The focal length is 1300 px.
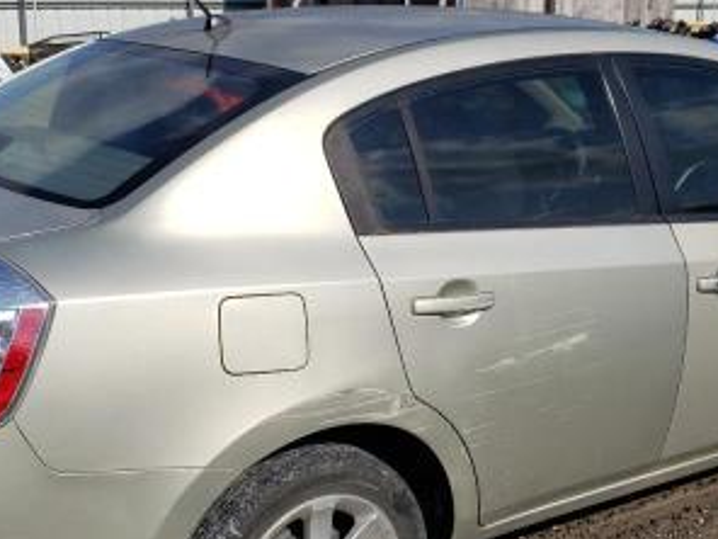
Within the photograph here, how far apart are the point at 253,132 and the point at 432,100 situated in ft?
1.74

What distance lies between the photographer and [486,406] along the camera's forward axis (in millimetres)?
3298

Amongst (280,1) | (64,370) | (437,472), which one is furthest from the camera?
(280,1)

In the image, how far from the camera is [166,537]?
2.84 meters

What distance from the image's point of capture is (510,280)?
3.31 m

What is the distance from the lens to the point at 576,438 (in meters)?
3.54

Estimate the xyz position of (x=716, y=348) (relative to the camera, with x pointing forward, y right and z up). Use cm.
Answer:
(380, 106, -23)

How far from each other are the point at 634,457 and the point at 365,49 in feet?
4.59

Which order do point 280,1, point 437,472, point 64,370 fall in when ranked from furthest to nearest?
1. point 280,1
2. point 437,472
3. point 64,370

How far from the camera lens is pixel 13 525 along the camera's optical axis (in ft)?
8.88

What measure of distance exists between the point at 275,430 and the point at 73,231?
0.62 m

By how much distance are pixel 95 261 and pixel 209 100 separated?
0.66m

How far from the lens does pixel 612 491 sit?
12.3 feet

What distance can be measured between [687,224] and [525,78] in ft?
2.17

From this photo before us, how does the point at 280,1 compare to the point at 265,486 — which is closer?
the point at 265,486

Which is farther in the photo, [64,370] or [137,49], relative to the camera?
[137,49]

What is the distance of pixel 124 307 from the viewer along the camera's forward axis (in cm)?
276

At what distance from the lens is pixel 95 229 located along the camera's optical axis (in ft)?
9.51

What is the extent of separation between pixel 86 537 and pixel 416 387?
0.85 m

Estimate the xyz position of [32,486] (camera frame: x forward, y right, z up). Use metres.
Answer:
(2.70, -0.67, -0.45)

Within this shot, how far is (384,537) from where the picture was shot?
322 centimetres

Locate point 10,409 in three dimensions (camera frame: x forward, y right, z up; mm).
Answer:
(2661, -700, -282)

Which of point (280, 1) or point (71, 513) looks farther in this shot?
point (280, 1)
